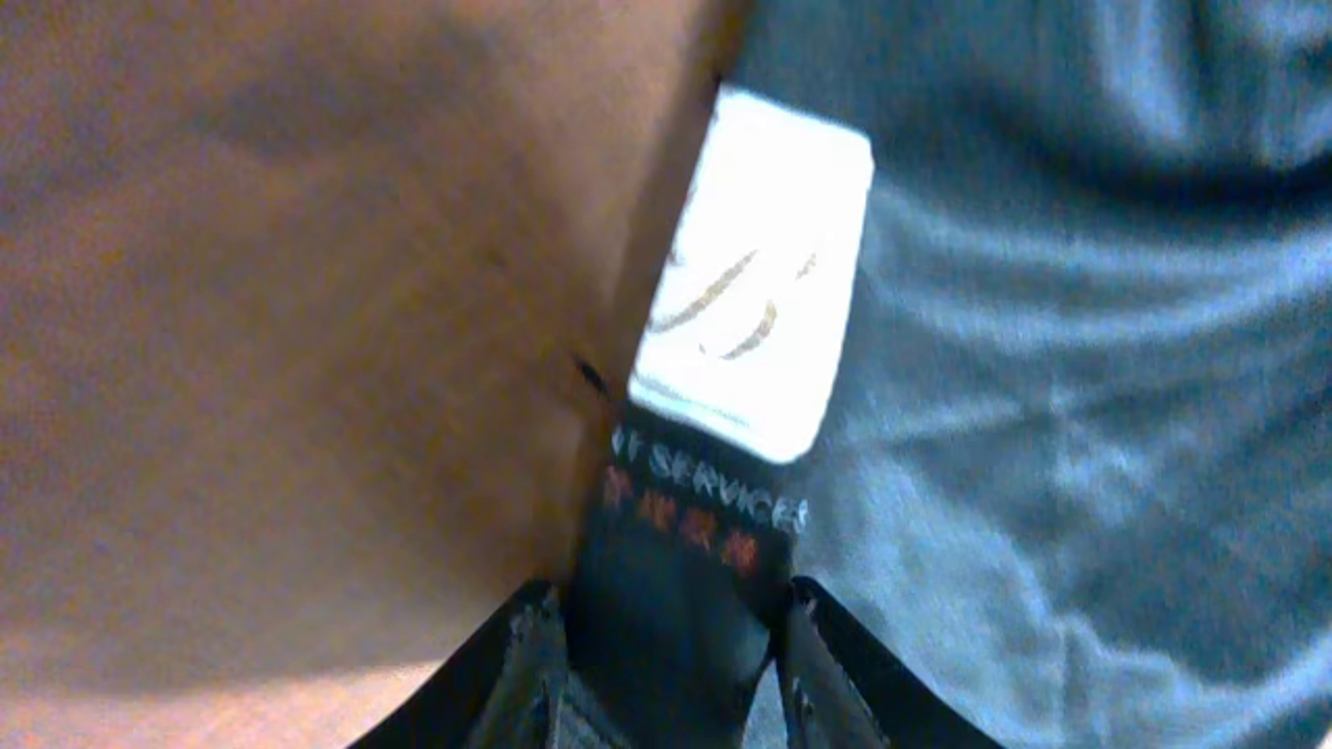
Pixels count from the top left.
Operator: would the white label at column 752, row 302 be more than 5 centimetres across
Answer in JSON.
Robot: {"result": false}
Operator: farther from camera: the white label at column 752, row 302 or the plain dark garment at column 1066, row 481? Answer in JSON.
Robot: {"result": "plain dark garment"}
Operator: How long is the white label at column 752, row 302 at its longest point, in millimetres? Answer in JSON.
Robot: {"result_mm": 38}
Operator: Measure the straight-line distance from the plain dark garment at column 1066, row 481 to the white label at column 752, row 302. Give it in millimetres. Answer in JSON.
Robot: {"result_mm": 61}
